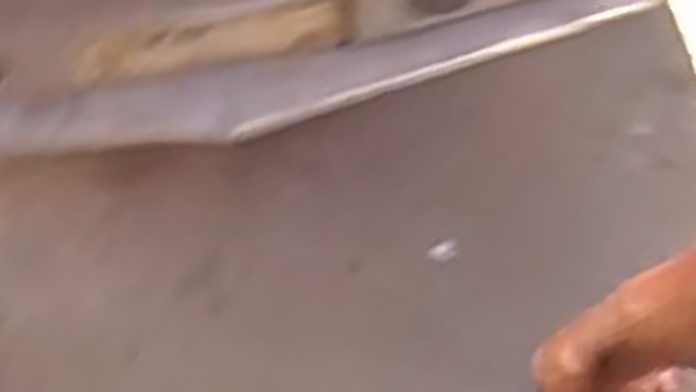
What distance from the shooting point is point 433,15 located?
5.898 feet

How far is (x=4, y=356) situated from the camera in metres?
1.69

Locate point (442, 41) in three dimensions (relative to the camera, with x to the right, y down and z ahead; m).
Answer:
(0.139, -0.229, 1.840)

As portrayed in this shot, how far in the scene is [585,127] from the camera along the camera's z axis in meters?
1.98

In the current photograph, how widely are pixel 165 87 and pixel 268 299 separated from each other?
373 mm

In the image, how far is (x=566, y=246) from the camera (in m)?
1.96

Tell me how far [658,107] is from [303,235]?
2.014 ft

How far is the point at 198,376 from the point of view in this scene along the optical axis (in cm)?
170.0

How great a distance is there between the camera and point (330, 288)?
192.7cm

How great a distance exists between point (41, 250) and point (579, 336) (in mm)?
1254

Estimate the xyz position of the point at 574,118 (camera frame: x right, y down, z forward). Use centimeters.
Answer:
(35.6, -12.3, 197.4)

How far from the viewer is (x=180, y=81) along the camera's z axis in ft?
5.84

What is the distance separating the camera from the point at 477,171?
1.93 meters

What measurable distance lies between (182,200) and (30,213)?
0.727 ft

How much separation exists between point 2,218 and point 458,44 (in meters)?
0.72

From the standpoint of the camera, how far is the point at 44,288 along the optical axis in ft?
6.14

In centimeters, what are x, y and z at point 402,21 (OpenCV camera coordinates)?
(7.8, -25.3, 179.9)

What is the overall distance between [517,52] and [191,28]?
1.612 feet
